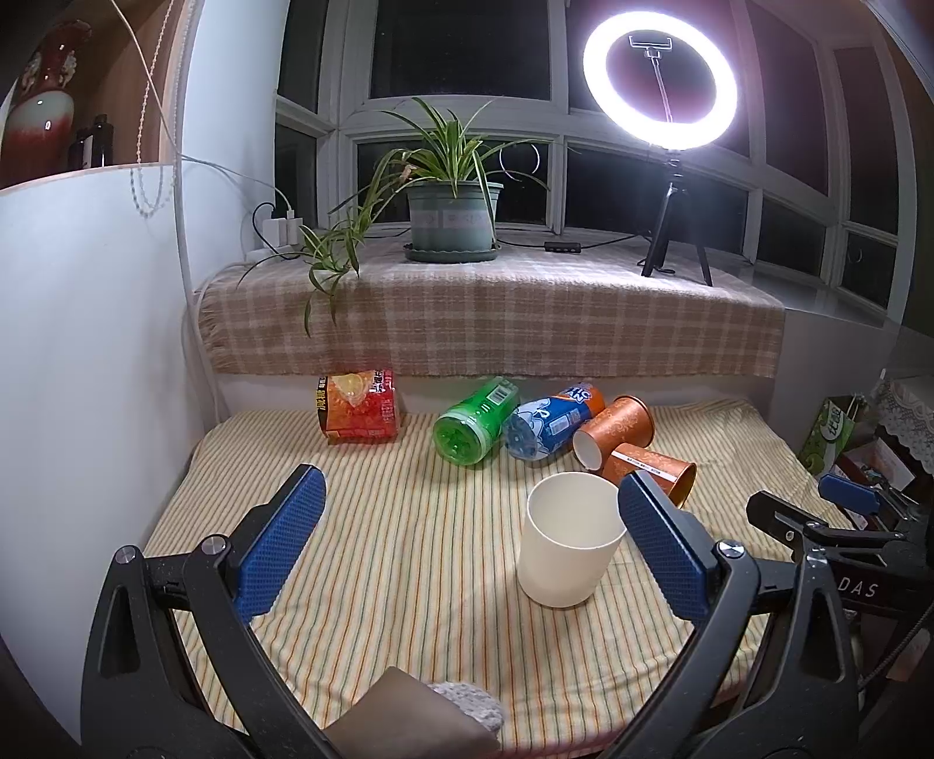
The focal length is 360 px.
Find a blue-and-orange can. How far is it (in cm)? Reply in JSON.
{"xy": [552, 424], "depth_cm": 38.6}
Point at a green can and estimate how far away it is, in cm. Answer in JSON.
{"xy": [476, 424], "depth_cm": 38.2}
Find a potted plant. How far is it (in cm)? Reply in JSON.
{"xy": [453, 208], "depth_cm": 47.0}
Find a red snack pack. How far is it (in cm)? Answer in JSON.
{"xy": [359, 409], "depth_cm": 40.8}
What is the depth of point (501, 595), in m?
0.255
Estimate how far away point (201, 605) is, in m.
0.044
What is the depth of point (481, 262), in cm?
49.6
